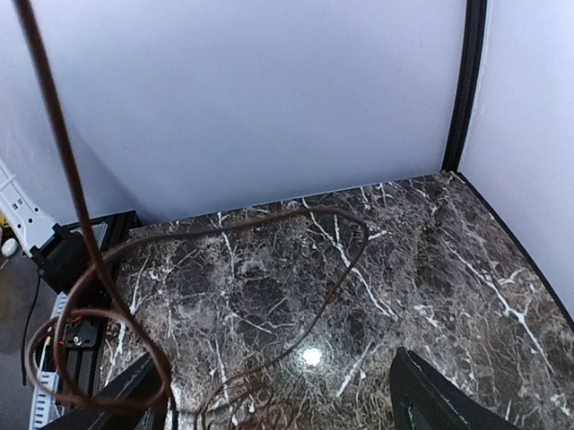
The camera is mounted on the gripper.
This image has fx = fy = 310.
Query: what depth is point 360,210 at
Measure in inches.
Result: 21.4 in
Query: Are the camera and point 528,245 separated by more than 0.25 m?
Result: yep
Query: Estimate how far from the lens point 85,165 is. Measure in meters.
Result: 0.523 m
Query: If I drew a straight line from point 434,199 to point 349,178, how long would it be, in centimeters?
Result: 18.8 cm
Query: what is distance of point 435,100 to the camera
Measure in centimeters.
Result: 54.6 cm
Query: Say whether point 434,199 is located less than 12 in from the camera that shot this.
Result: nope
